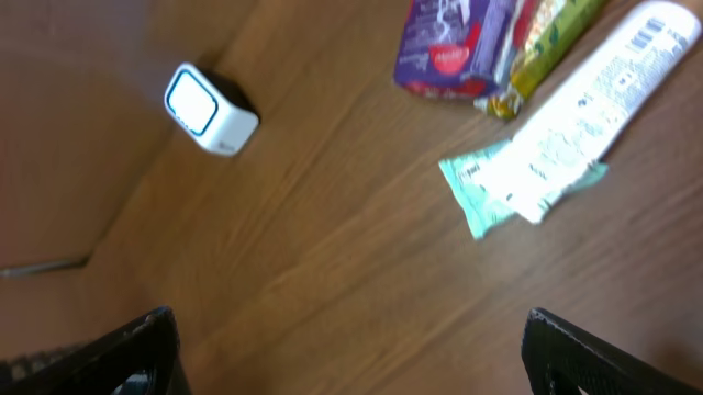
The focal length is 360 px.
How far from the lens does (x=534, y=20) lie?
30.1 centimetres

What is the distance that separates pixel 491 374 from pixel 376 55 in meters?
0.39

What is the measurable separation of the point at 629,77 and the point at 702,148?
87mm

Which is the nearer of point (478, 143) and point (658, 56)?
point (658, 56)

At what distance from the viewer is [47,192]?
0.71m

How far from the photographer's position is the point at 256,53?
0.57m

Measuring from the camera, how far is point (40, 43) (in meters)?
0.47

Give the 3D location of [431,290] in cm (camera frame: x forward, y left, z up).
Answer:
(41.2, -9.6, -10.9)

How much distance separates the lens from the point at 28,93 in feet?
1.71

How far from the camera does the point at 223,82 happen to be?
563 millimetres

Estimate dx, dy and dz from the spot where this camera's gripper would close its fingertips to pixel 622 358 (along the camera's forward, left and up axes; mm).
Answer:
(-29, -51, 4)

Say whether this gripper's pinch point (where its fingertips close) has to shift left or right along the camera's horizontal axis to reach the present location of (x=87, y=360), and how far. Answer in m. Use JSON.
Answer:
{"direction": "left", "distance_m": 0.048}

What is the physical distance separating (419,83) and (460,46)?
56mm

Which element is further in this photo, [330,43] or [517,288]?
[330,43]

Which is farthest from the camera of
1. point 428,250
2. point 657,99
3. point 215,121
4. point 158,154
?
point 158,154

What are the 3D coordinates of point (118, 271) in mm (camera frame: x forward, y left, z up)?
(854, 556, -183)

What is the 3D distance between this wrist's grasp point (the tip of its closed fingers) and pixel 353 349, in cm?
41.6

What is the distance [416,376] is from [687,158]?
1.123 feet

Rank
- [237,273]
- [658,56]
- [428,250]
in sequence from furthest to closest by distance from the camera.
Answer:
[237,273], [428,250], [658,56]

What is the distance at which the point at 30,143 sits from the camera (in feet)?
1.94

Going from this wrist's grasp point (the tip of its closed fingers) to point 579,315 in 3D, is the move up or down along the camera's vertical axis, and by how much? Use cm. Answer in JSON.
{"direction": "down", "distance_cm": 7.7}

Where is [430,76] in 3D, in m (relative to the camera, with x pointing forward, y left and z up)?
(0.325, -0.075, 0.109)

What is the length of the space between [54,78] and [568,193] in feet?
2.25

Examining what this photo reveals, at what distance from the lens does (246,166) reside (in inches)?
23.05

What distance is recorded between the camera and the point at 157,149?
2.432ft

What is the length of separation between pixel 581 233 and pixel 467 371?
0.19 m

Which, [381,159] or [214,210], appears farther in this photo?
[214,210]
